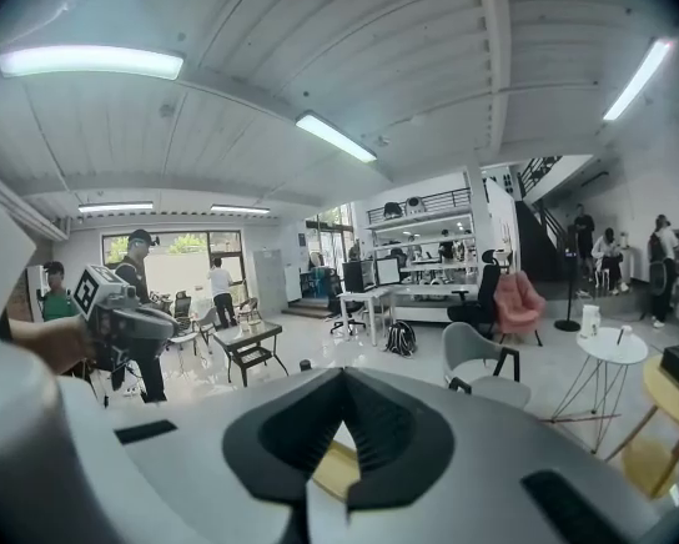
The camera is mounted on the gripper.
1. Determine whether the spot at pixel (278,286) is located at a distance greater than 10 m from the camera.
No.
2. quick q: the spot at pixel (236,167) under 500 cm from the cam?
Yes.
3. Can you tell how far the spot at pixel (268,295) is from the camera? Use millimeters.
4941
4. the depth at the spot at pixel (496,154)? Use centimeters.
215.1
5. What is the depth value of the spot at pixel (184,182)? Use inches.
85.8
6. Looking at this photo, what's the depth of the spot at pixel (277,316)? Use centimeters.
485.2
